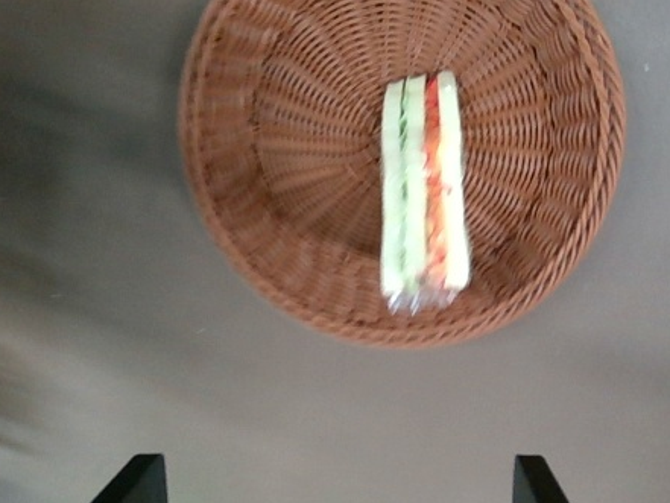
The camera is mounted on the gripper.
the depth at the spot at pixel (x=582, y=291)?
Approximately 45.0 cm.
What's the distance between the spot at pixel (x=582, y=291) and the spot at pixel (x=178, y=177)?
Looks like 33.4 cm.
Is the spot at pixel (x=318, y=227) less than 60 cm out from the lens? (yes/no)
Yes.
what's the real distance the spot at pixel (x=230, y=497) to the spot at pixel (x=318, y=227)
It comes to 31.1 cm.
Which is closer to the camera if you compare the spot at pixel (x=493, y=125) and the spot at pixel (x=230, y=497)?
The closer one is the spot at pixel (x=493, y=125).
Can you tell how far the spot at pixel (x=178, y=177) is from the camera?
Estimated at 48.4 cm.
